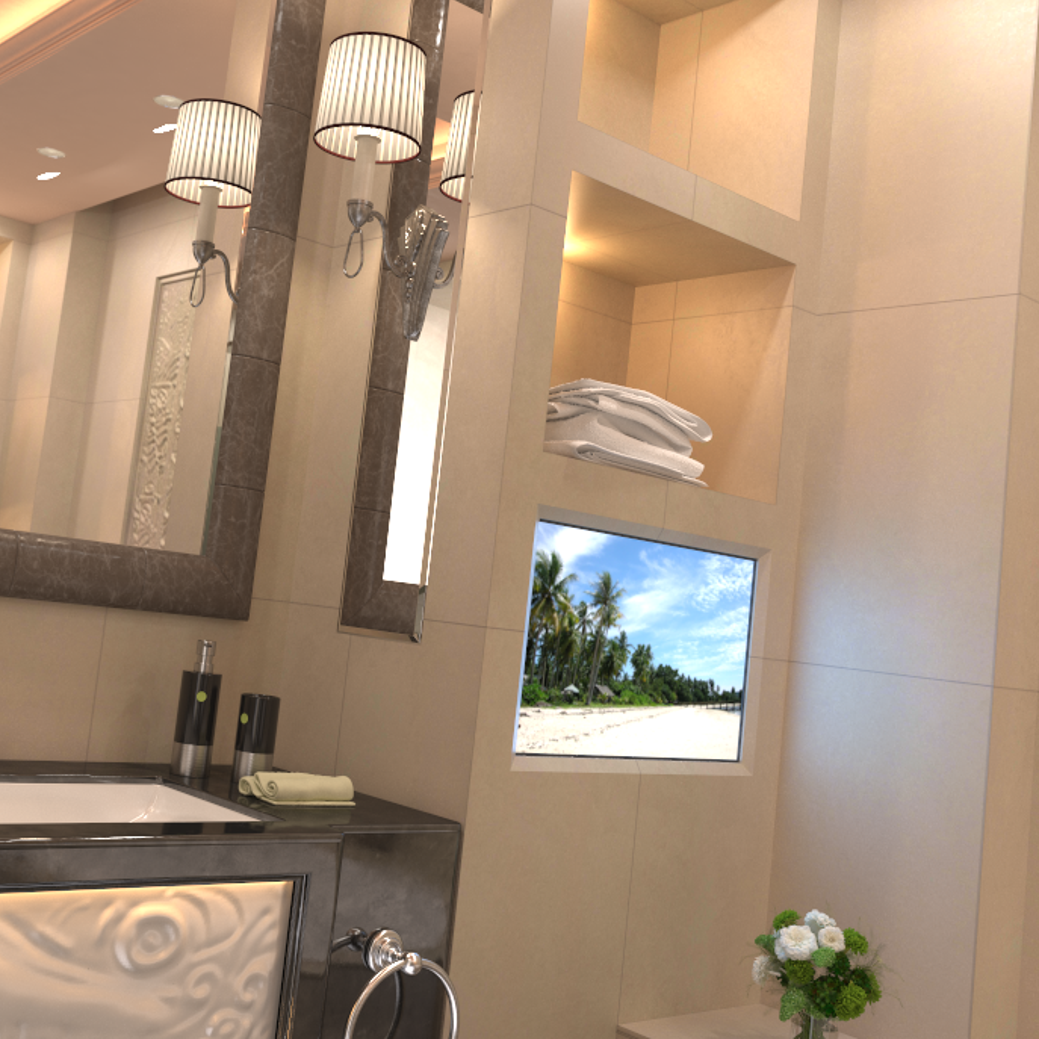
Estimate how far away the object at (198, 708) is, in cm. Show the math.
Endpoints: (206, 640), (188, 778)
Real size ≈ 21.7 cm
Size in pixels = √((206 − 188)² + (778 − 640)²) = 139 px
Focal length ≈ 1340 px
Depth = focal length × real size ÷ size in pixels = 1340 × 21.7 ÷ 139 = 209.2 cm
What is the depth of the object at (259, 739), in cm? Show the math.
Endpoints: (248, 693), (237, 786)
Real size ≈ 14.7 cm
Size in pixels = √((248 − 237)² + (786 − 693)²) = 94 px
Depth = focal length × real size ÷ size in pixels = 1340 × 14.7 ÷ 94 = 209.6 cm
